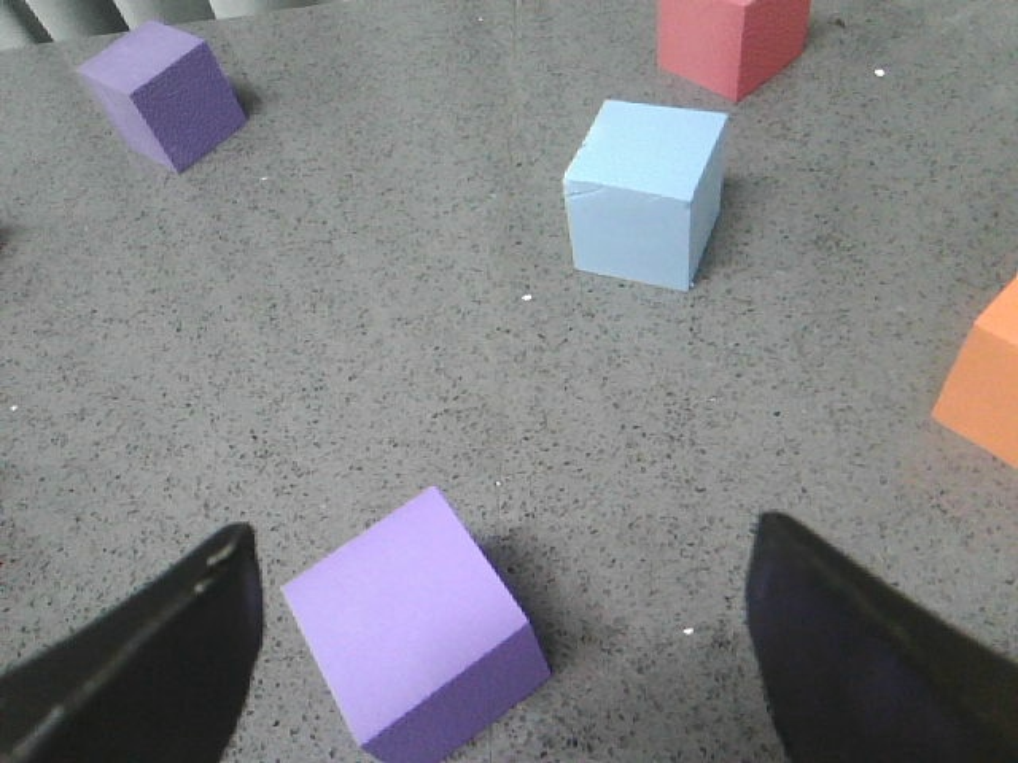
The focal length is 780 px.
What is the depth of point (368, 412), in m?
0.371
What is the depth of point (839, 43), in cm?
47.8
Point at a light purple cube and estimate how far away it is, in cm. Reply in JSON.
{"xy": [419, 642], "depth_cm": 24.3}
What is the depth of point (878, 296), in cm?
36.4
